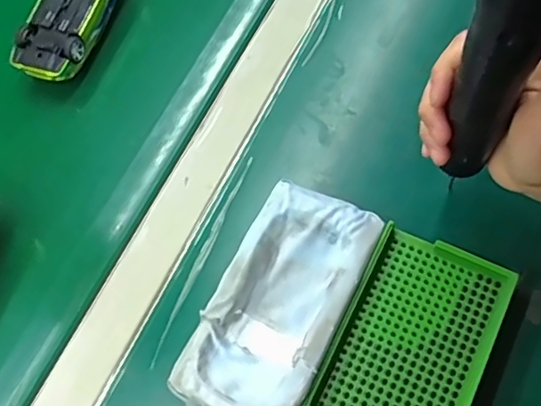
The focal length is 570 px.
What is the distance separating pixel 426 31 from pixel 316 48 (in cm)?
9.4

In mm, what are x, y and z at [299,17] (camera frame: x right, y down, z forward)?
(25, -157, 487)

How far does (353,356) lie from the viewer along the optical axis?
0.361 meters

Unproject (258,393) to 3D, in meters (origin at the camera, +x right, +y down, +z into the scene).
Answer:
(-0.007, 0.117, 0.343)

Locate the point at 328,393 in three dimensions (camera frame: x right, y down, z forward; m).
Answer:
(0.037, 0.121, 0.352)

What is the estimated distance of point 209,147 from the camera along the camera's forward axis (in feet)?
1.488

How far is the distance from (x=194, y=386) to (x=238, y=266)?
80 mm

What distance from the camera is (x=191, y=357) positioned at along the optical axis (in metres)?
0.352

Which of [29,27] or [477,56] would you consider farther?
[29,27]

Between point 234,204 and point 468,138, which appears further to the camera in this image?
point 234,204

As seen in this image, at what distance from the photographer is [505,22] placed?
24.6cm

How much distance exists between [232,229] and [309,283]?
0.072 m

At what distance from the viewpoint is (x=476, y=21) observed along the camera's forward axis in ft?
0.840

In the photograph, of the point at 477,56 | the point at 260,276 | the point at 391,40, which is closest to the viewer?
the point at 477,56

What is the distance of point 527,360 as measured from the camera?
1.180ft

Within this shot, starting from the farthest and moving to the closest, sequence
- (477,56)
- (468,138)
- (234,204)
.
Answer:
(234,204)
(468,138)
(477,56)

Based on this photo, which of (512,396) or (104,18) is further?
(104,18)

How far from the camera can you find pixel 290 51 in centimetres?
47.7

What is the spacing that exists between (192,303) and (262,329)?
58 millimetres

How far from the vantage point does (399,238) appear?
1.273 feet

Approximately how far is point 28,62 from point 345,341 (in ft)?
1.096

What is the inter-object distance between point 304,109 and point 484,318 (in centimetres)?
20.9

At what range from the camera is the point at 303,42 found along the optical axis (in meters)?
0.478
